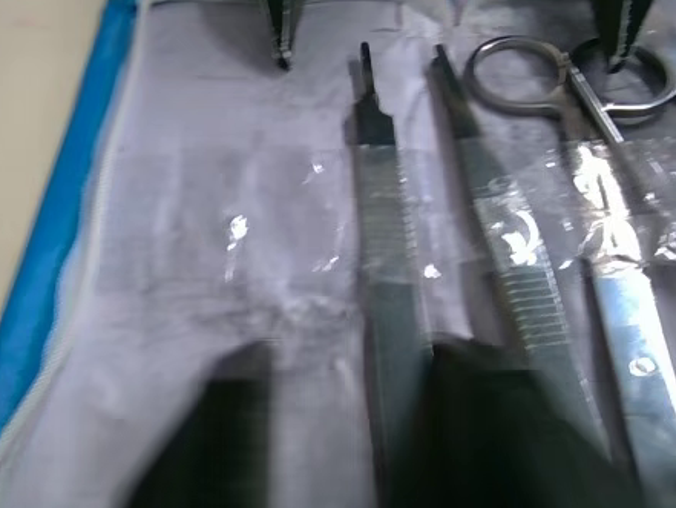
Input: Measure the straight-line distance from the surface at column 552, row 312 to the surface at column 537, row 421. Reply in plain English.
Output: Close to 4.0 centimeters.
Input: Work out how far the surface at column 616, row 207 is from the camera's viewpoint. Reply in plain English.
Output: About 12.1 centimeters from the camera.
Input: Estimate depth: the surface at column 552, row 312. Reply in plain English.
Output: Maybe 10.7 centimeters.
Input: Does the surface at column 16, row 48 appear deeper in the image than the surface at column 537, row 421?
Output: Yes.
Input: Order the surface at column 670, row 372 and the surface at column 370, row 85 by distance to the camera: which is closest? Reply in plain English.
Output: The surface at column 670, row 372 is nearer.
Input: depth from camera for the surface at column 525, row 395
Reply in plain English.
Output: About 7.6 centimeters from the camera.
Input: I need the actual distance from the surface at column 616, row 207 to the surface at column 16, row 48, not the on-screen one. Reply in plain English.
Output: I get 15.6 centimeters.
